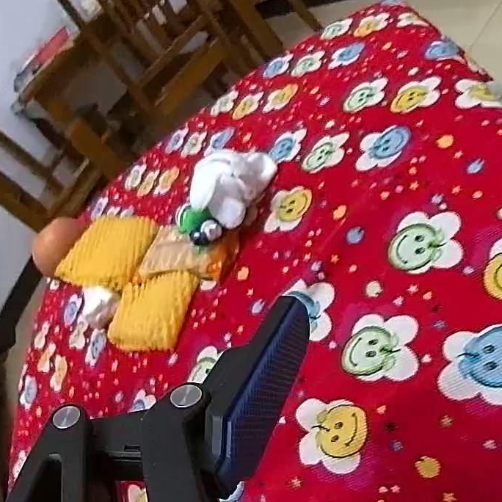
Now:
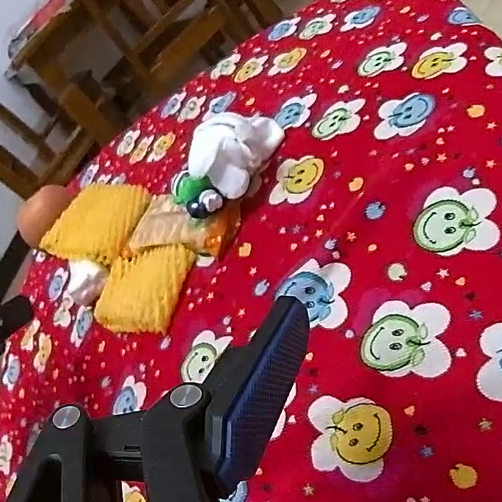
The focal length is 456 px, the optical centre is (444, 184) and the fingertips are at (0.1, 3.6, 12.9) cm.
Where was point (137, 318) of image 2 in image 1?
[147, 338]
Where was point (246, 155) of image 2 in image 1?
[242, 188]
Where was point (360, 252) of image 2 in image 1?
[342, 273]
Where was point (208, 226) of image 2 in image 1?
[210, 253]
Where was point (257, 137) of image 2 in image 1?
[252, 172]
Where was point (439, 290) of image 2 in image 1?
[409, 304]
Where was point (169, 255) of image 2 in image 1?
[175, 279]
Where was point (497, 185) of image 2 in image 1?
[462, 208]
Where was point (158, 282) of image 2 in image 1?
[165, 305]
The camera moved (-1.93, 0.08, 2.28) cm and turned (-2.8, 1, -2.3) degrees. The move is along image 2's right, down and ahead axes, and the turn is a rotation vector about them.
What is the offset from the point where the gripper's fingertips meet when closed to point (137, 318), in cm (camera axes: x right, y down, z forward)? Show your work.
Match in image 1: (147, 338)
Lens distortion: too large to triangulate
Depth ≈ 21.1 cm
Right of the camera ≈ -17.7 cm
Down from the camera ≈ 7.8 cm
From the fingertips = (right, down, depth) - fingertips = (-17.7, 7.8, 21.1) - (0.1, 3.6, 12.9) = (-17.8, 4.2, 8.2) cm
Would closing now pinch that exact spot? no
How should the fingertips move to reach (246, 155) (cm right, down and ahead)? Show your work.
Match in image 1: (242, 188)
Lens distortion: too large to triangulate
Depth ≈ 24.0 cm
Right of the camera ≈ -11.2 cm
Down from the camera ≈ -1.6 cm
From the fingertips = (right, down, depth) - fingertips = (-11.2, -1.6, 24.0) - (0.1, 3.6, 12.9) = (-11.3, -5.2, 11.1) cm
Would closing now pinch that exact spot? no
